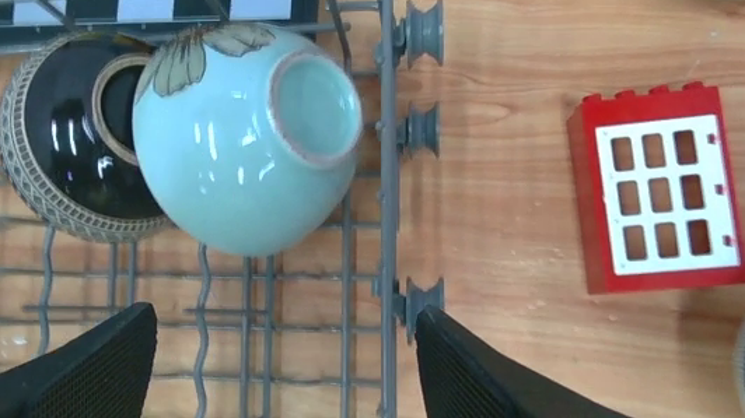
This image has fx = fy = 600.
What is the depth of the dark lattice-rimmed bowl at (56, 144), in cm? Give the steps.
Physical size: about 9.7 cm
Edge pixels: (70, 38), (90, 239)
Size in pixels = sqrt((90 - 70)^2 + (239 - 38)^2) = 202 px
Distance = focal length * physical size / size in pixels = 600 * 9.7 / 202 = 28.8 cm
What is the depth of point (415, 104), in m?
0.345
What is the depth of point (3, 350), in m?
0.375
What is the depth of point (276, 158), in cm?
25.3
